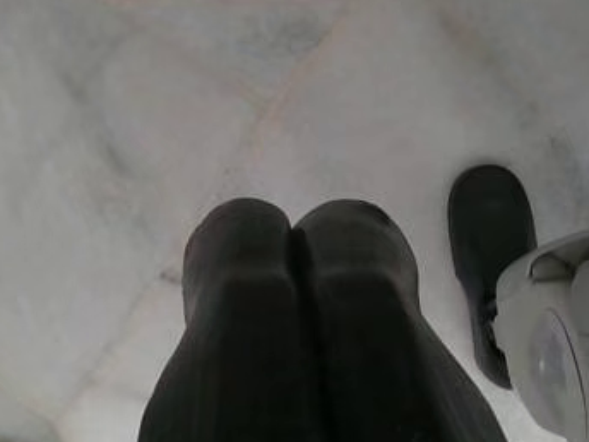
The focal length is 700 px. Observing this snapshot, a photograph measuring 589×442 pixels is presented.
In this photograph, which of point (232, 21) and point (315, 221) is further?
point (232, 21)

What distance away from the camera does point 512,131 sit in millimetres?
607

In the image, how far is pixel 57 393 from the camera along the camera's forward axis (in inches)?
26.09

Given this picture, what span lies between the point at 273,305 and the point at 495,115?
1.876ft

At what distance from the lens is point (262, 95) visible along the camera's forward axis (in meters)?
0.621

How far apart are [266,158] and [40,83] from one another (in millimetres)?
227

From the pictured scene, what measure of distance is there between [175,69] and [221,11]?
0.066 meters

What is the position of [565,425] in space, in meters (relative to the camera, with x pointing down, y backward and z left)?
(0.089, -0.316, -0.118)

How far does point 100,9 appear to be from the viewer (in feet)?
2.060

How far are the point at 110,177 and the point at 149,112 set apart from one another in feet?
0.234

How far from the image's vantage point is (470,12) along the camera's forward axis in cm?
60.0

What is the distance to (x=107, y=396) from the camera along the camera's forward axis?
0.659m

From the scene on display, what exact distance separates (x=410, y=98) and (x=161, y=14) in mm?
235

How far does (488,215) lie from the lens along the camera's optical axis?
0.592 metres

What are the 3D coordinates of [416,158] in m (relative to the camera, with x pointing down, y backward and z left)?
(-0.054, -0.615, -0.105)

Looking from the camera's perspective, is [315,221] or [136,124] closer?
[315,221]

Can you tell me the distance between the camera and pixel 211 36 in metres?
0.620

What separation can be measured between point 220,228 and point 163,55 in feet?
1.857

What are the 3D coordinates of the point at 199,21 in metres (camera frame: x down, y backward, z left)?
(-0.180, -0.620, 0.086)

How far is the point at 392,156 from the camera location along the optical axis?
0.617 m

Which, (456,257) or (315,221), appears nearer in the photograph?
(315,221)
